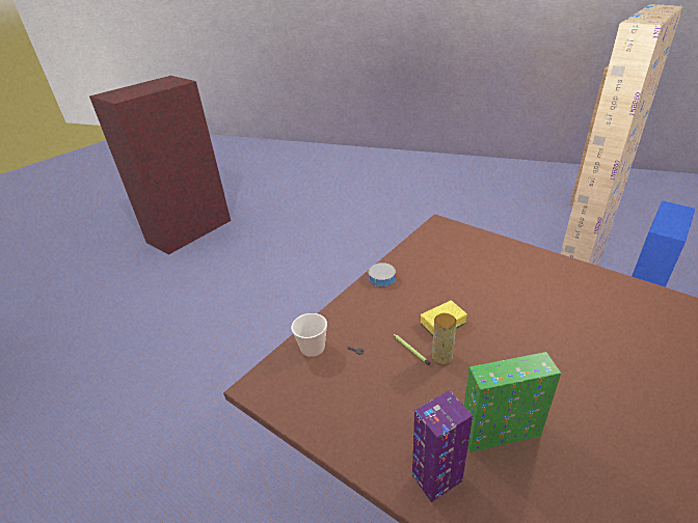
### Say how far the surface at x=638, y=39 is from the box near x=440, y=444.
1.36 m.

### Tell me the distance from the viewpoint to the cup near x=309, y=329.
1.23 m.

### Can you tell how far the can near x=444, y=338 is from the camera?
1.08 m.

### How far from the camera would you say the surface at x=655, y=360 is?
1.09 m.

### Am I right that the surface at x=164, y=423 is closer to the camera than the box near x=440, y=444, or not? (Y/N)
N.

### Range to the surface at x=428, y=404?
0.79 m.

### Distance, the cup near x=309, y=329 to the surface at x=293, y=307?
1.40 m.

